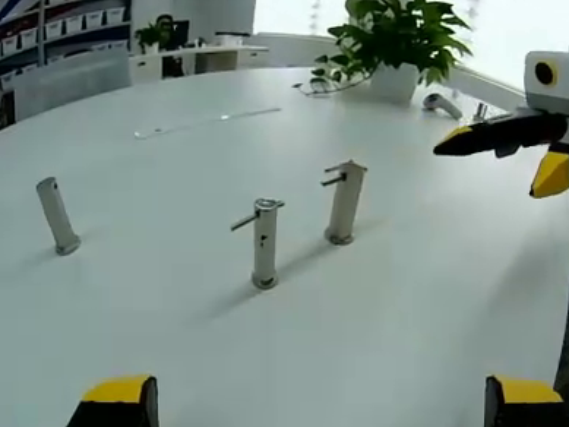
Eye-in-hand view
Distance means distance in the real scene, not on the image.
**Question:** How far apart, point to point, are point (x=261, y=361) and point (x=206, y=57)?
**Answer:** As the crow flies, point (x=261, y=361) to point (x=206, y=57) is 381.6 centimeters.

**Question:** how much deeper in the frame is point (x=537, y=104) than point (x=70, y=322)
**Answer:** Measured from the camera, point (x=537, y=104) sits behind point (x=70, y=322) by 5.5 centimeters.

**Question:** How much more distant from the viewpoint is point (x=108, y=263) than point (x=261, y=361)?
**Answer:** The distance from the camera to point (x=108, y=263) minus the distance to point (x=261, y=361) comes out to 5.7 centimeters.

**Question:** Depth to point (x=367, y=332), please.
**Answer:** From the viewpoint of this photo, point (x=367, y=332) is 18.0 centimeters away.

